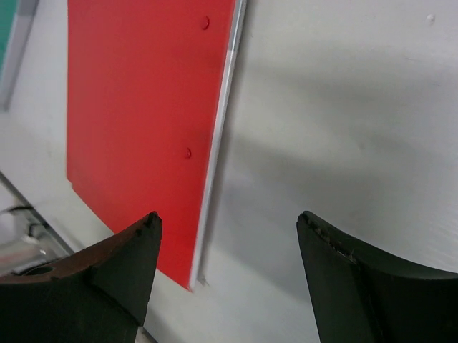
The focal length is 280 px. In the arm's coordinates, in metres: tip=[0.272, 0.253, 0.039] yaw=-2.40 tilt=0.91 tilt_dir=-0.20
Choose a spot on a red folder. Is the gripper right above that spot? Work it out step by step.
Red folder: at (152, 61)
Where the gripper would land: (273, 199)
Error right in the image ≈ -0.108 m
Error up in the image ≈ 0.101 m
Image right, in the arm's axes = (cos(yaw), sin(yaw)) = (cos(-2.40), sin(-2.40)) = (-0.737, -0.675)
Image up, in the arm's axes = (-sin(yaw), cos(yaw)) = (0.675, -0.737)
Move = error right × image right + error up × image up = -0.108 × (-0.737, -0.675) + 0.101 × (0.675, -0.737) = (0.148, -0.002) m
New position = tip + move = (0.272, 0.253) + (0.148, -0.002) = (0.420, 0.251) m
Distance to move = √(0.148² + (-0.002)²) = 0.148 m
Lined up (within 0.02 m)? 0.148 ≥ 0.02, so no
